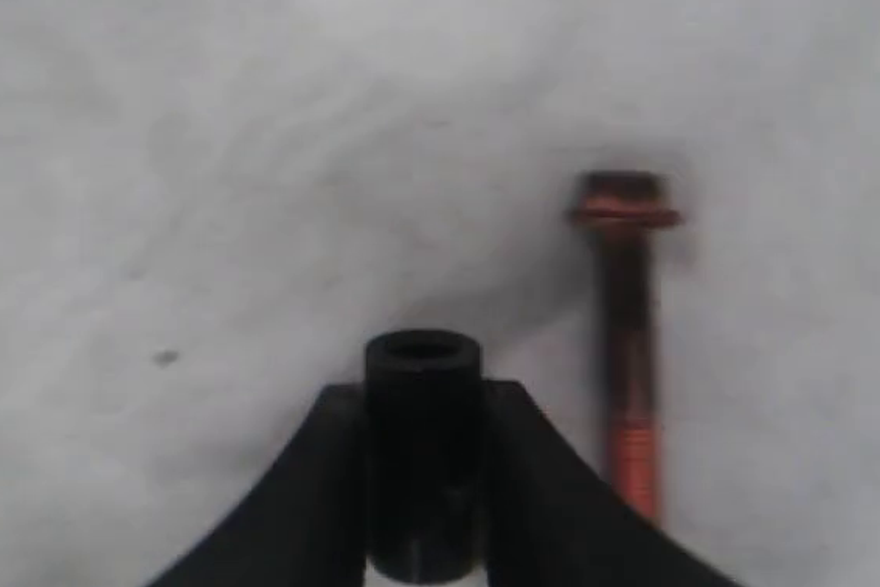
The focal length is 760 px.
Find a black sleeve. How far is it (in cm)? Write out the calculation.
Location: (424, 463)
Edge pixels: (425, 329), (425, 584)
Apparent size = 584 - 329 = 255 px
Real size ~ 3.6 cm
Distance from the camera = focal length * real size / apparent size = 760 * 3.6 / 255 = 10.7 cm
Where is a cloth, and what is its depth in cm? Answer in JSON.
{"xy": [151, 117], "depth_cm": 13.8}
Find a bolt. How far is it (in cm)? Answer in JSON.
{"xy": [629, 334], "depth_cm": 14.8}
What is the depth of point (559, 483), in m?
0.085
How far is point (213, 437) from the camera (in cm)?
14.3
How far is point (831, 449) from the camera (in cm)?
16.7
